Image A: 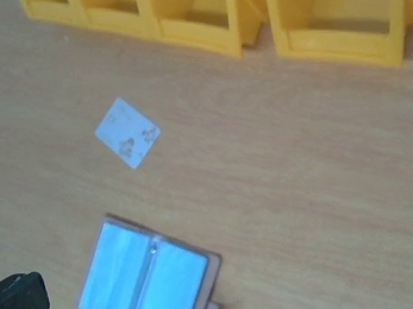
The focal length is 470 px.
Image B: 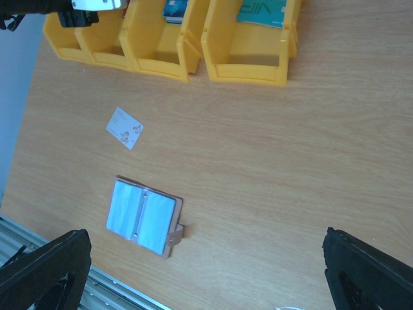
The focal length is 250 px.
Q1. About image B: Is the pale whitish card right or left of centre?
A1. left

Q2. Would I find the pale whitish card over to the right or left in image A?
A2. left

